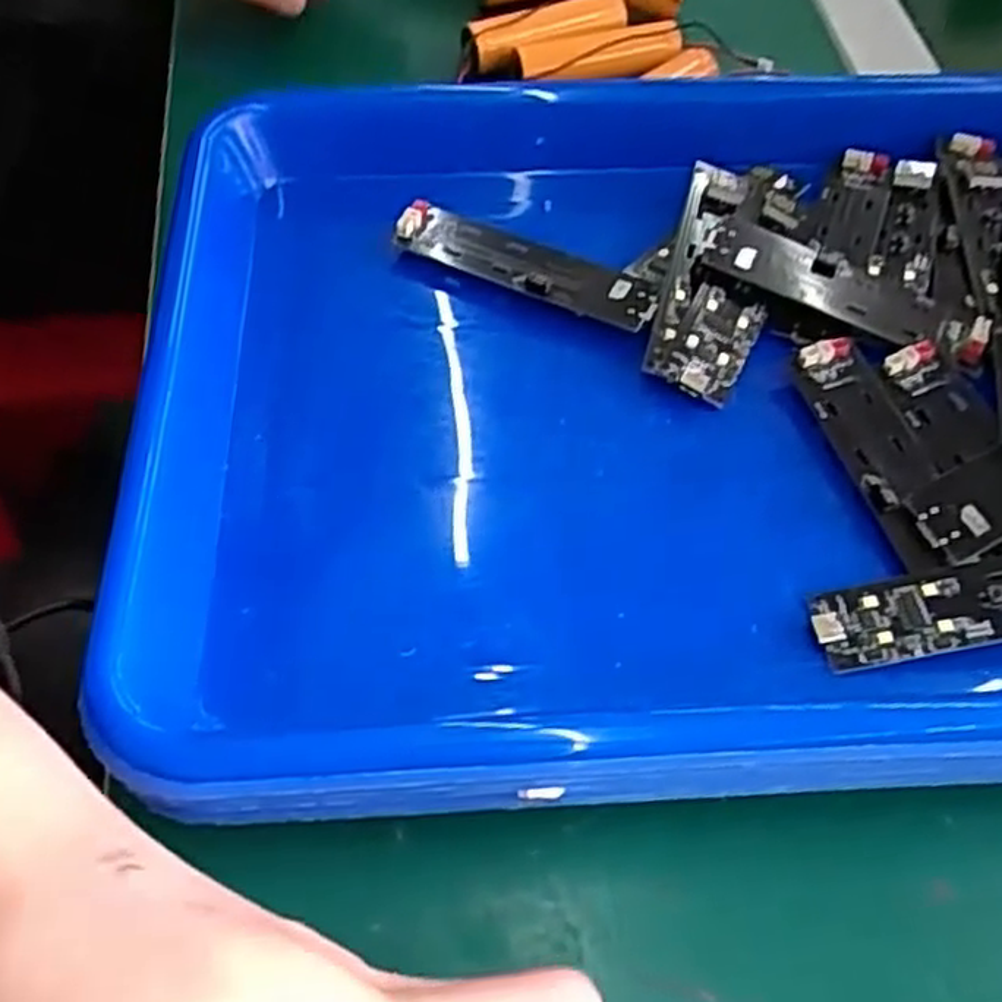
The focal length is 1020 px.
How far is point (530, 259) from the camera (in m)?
0.337
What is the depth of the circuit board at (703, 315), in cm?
33.7
